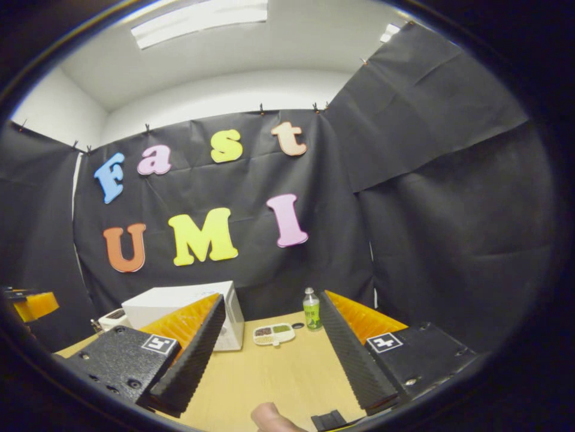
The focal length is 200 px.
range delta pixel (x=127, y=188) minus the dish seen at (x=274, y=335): 9.7 in
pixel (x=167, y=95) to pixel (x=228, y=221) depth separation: 10.4 in
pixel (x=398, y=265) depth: 33.6 in
